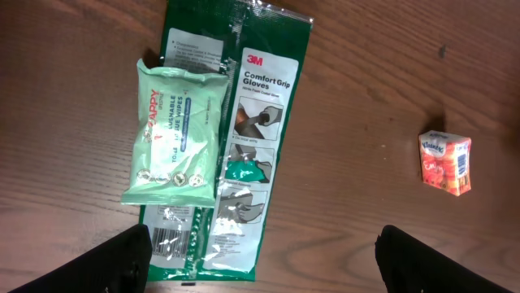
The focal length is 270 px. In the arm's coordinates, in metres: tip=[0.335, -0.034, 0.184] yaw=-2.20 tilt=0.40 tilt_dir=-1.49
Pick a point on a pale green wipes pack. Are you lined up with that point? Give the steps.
Pale green wipes pack: pixel (175, 134)
Spot straight below the gripper: (209, 150)
Offset right in the image ~ -0.029 m
Offset up in the image ~ 0.016 m
Image right, in the arm's axes = (cos(yaw), sin(yaw)) = (cos(-2.20), sin(-2.20)) = (-0.589, -0.808)
Image up, in the arm's axes = (-sin(yaw), cos(yaw)) = (0.808, -0.589)
Move = offset right * image right + offset up * image up = -0.029 * (-0.589, -0.808) + 0.016 * (0.808, -0.589) = (0.030, 0.014) m
Goal = tip + move = (0.335, -0.034) + (0.030, 0.014) = (0.365, -0.020) m
Distance to move = sqrt(0.030**2 + 0.014**2) = 0.033 m
Lined up (within 0.02 m)? 0.033 >= 0.02, so no
